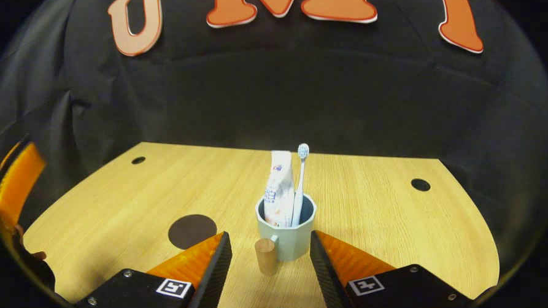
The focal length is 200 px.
The estimated depth of the dark round coaster at <192, 231> from the camera is 319 mm.
The photo places the pale green ceramic cup at <288, 234> at a depth of 216 mm.
Along the camera's viewing axis, the spot at <129, 83> is 496 mm out.
Of the spot at <194, 133> and the spot at <164, 70>, the more remote from the camera is the spot at <194, 133>.
The camera is separated from the spot at <376, 186> by 424 mm.
From the dark round coaster at <192, 231> to the pale green ceramic cup at <288, 234> it is 206 mm.
